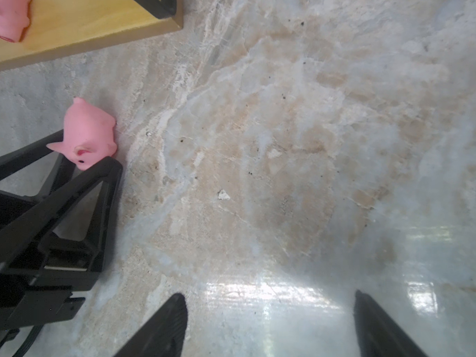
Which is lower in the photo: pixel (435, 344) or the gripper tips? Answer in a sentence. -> Pixel (435, 344) is lower in the photo.
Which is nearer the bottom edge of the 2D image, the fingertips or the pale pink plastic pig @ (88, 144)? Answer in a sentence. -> The fingertips are closer to the bottom edge than the pale pink plastic pig @ (88, 144).
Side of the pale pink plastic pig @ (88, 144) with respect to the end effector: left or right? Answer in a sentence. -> Horizontally, the pale pink plastic pig @ (88, 144) is offset from the gripper to the left.
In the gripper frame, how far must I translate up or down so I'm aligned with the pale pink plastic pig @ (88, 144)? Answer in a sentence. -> In the gripper frame, the vertical correction needed to align with the pale pink plastic pig @ (88, 144) is 3.1 cm up.
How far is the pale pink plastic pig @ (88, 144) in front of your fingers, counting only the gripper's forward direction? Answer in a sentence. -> In the gripper's forward direction, the gap from the tips to the pale pink plastic pig @ (88, 144) measures 9.4 cm.
